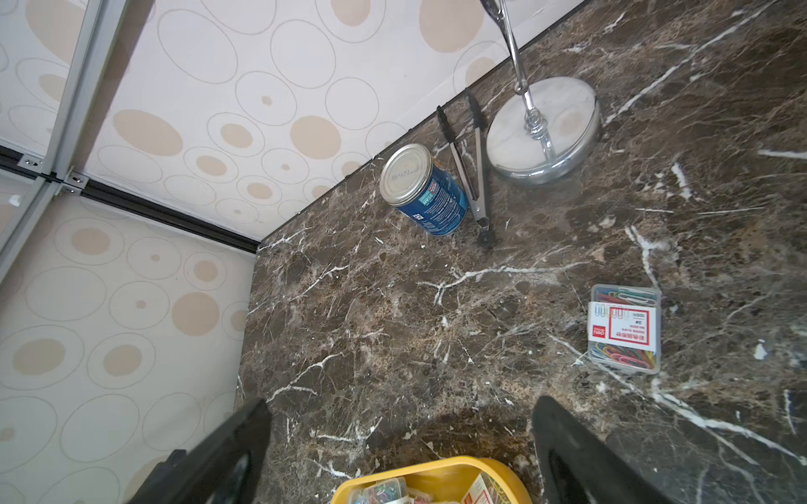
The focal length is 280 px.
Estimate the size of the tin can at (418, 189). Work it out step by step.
Physical span: about 13.3 cm
Endpoints: (391, 157), (453, 229)
Span in the image = sqrt((453 - 391)^2 + (229 - 157)^2) = 95 px
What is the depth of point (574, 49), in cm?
40.2
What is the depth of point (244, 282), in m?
0.851
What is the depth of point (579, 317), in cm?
30.1
